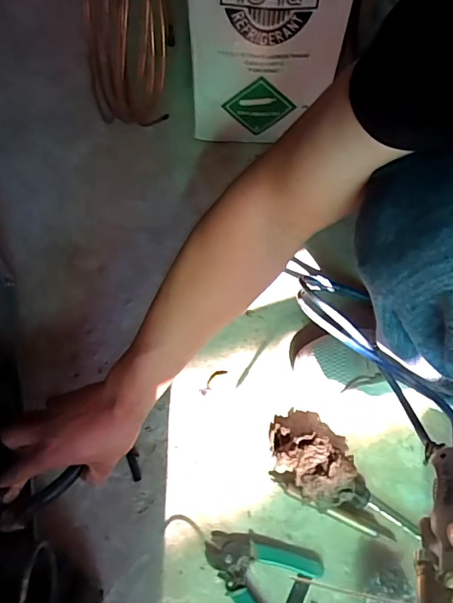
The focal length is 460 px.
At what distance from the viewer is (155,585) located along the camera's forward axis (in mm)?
548

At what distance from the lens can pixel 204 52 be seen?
703mm

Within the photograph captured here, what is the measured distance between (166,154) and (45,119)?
10.69 inches

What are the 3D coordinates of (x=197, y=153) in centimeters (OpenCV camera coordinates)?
(-5.6, -28.6, 86.7)

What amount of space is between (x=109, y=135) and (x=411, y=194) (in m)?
0.719

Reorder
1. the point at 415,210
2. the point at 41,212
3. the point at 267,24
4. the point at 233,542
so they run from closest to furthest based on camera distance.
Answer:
the point at 415,210, the point at 233,542, the point at 267,24, the point at 41,212

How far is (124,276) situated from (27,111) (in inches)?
17.55

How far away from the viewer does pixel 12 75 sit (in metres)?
0.945

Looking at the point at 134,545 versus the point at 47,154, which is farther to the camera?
the point at 47,154

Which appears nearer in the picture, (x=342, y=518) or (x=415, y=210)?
(x=415, y=210)

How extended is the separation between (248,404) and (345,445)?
0.461 ft

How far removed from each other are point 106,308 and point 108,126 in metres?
0.365

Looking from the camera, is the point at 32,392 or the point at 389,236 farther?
the point at 32,392

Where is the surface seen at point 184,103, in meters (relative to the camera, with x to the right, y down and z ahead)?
(-0.087, -0.408, 0.917)

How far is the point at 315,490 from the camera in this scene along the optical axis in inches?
21.82

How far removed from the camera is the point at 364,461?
2.023 feet

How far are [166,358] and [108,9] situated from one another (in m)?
0.818

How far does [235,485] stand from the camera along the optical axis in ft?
1.969

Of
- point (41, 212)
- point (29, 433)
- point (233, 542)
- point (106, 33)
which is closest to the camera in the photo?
point (29, 433)

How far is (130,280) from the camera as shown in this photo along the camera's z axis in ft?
2.388

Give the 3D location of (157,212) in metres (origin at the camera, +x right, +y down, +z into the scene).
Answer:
(-0.119, -0.155, 0.787)

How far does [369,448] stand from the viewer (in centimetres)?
62.3

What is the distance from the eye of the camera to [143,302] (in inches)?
28.14
